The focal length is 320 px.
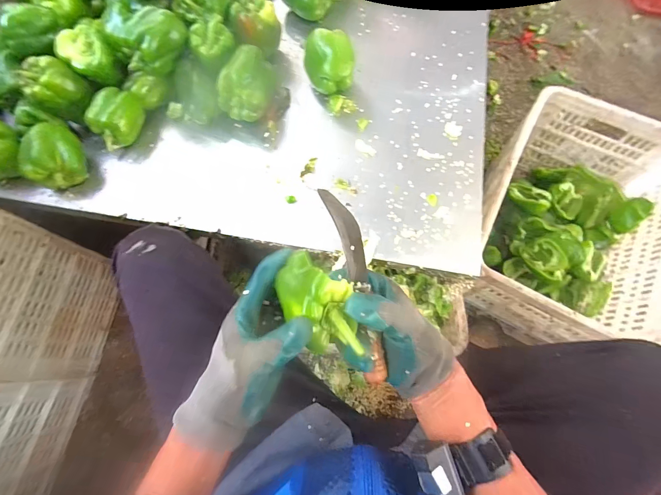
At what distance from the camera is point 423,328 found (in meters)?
0.323

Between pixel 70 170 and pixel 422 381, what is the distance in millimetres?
641

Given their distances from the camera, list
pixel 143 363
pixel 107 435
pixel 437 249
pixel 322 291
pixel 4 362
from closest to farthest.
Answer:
pixel 322 291
pixel 143 363
pixel 437 249
pixel 4 362
pixel 107 435

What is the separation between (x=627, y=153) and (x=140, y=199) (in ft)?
3.597

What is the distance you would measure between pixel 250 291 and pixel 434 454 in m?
0.237

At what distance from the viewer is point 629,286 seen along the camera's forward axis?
68.4 centimetres

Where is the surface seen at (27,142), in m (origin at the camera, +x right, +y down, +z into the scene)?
(-0.504, -0.174, 0.535)

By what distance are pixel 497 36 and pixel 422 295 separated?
1.136 metres

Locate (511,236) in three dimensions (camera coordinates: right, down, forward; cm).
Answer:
(45.8, -2.8, 81.5)

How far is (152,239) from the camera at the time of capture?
42.8 cm

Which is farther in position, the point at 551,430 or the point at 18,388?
the point at 18,388

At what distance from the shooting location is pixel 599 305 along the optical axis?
2.389 ft

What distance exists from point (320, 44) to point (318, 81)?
0.060 meters

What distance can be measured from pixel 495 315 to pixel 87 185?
3.022 feet

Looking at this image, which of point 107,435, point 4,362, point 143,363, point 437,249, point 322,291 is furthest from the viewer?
point 107,435

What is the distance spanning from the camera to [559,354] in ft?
1.517

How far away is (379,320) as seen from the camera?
0.985 feet

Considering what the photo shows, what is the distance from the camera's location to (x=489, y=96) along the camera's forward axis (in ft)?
3.553

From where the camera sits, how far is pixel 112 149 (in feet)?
1.942

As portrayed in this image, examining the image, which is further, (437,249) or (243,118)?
(243,118)

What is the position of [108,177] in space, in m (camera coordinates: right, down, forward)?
(-0.410, -0.130, 0.596)

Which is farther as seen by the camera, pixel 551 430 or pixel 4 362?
pixel 4 362

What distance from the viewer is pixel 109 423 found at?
81.1cm
